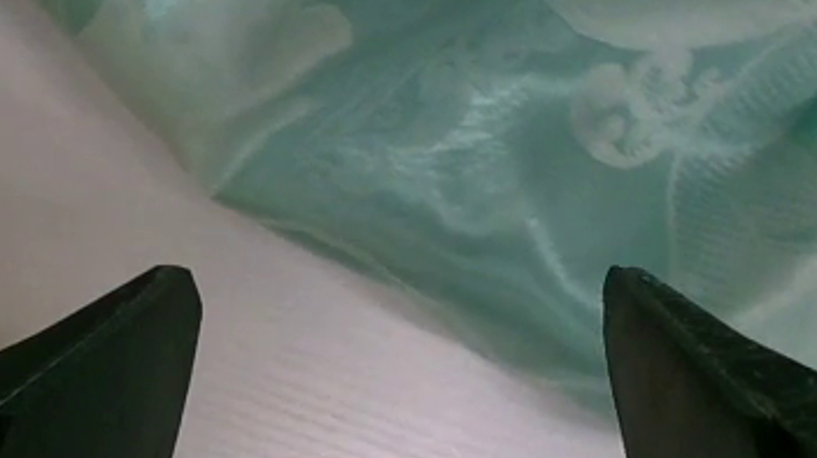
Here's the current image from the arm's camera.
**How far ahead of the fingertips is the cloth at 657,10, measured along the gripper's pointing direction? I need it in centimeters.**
Around 8.8 cm.

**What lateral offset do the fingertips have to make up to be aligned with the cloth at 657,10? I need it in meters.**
Right 0.061 m.

